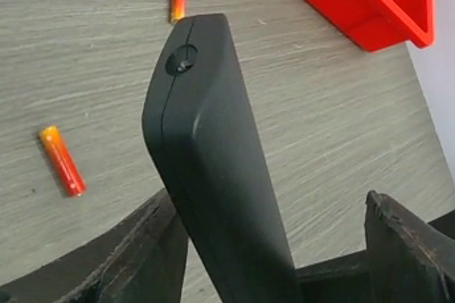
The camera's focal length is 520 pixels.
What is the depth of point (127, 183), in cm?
33.8
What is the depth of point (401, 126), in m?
0.633
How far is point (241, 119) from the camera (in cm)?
10.9
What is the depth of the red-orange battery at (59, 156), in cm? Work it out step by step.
Actual size ≈ 4.3 cm
Edge pixels: (46, 129), (79, 195)
Apparent size = sqrt((79 - 46)^2 + (195 - 129)^2) = 74 px
Depth = focal length * actual size / apparent size = 520 * 4.3 / 74 = 30.2 cm
